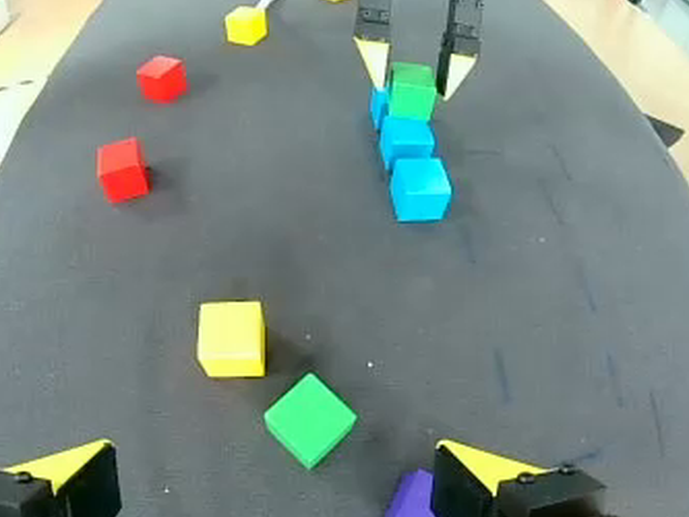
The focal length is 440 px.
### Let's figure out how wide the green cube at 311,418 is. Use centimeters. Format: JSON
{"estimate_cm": 3}

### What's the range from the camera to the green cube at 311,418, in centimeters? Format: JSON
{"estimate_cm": 19}

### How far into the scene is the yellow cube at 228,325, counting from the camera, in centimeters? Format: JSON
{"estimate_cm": 21}

